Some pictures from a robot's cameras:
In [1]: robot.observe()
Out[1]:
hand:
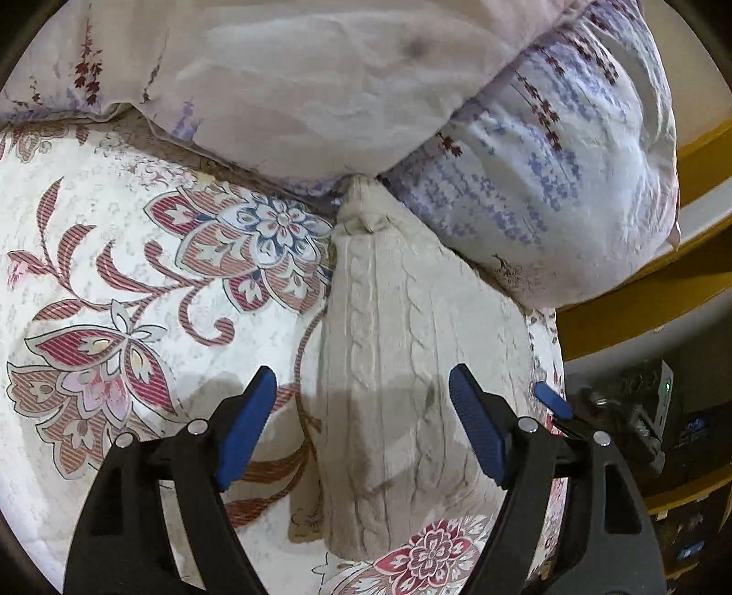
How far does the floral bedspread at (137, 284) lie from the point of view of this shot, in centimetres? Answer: 11.7 centimeters
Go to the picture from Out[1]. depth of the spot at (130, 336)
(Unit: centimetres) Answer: 10.7 centimeters
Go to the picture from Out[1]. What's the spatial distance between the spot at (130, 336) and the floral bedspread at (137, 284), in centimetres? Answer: 2.9 centimeters
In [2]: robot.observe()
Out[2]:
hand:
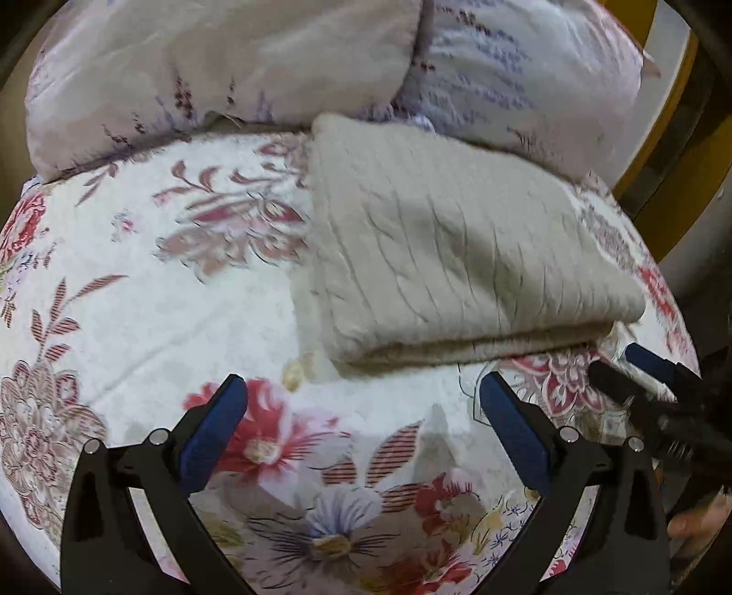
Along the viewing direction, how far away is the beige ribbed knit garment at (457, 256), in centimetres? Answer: 12.0 centimeters
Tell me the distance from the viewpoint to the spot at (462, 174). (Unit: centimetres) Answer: 14.8 centimeters
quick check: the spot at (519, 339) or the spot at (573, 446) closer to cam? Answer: the spot at (573, 446)
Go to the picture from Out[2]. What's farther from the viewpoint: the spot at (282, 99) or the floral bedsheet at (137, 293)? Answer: the spot at (282, 99)
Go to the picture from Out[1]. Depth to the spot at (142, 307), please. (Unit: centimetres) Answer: 11.6 centimeters
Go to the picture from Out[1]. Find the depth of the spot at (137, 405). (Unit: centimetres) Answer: 9.9 centimeters
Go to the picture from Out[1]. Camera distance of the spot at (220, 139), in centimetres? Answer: 15.3 centimeters
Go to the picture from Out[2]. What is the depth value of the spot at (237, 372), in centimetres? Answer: 12.2 centimeters
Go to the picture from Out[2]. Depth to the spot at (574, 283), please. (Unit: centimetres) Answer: 12.6 centimeters
